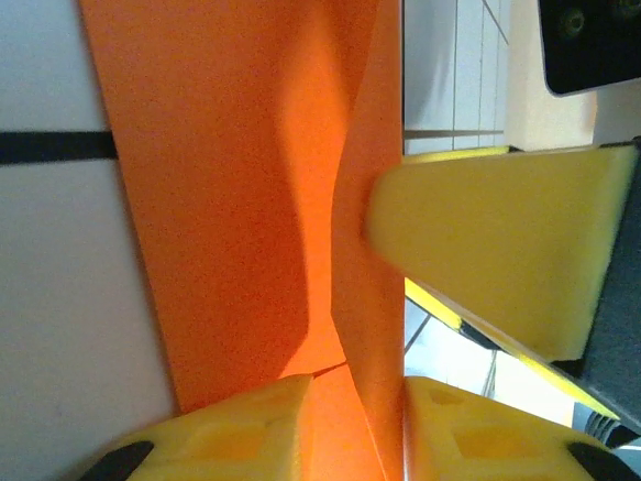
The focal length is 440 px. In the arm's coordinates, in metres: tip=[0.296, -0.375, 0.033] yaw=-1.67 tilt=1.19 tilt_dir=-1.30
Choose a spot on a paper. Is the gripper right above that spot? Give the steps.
Paper: pixel (231, 170)
Where the gripper would land: (356, 396)
Error right in the image: about -0.013 m
Error up in the image: about 0.048 m
Image right, in the arm's axes = (cos(yaw), sin(yaw)) = (cos(-1.67), sin(-1.67)) = (-0.099, -0.995)
Image up, in the arm's axes = (-sin(yaw), cos(yaw)) = (0.995, -0.099)
Move = error right * image right + error up * image up = -0.013 * (-0.099, -0.995) + 0.048 * (0.995, -0.099) = (0.049, 0.008) m
Target = tip + move = (0.296, -0.375) + (0.049, 0.008) = (0.345, -0.367) m
Length of the move = sqrt(0.049^2 + 0.008^2) = 0.050 m
Lined up (within 0.02 m)? 0.050 >= 0.02, so no
